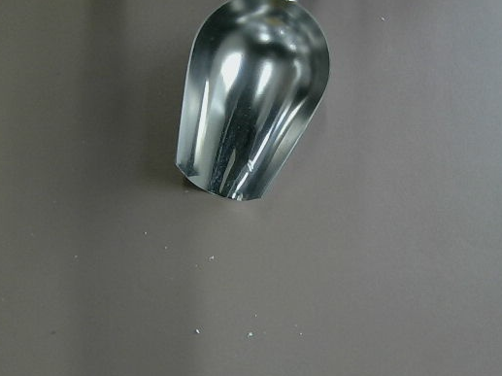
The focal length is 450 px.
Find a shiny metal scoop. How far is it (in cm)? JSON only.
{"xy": [258, 64], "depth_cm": 31.9}
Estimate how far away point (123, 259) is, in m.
0.337
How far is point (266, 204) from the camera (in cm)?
34.3
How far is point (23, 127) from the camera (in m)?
0.338
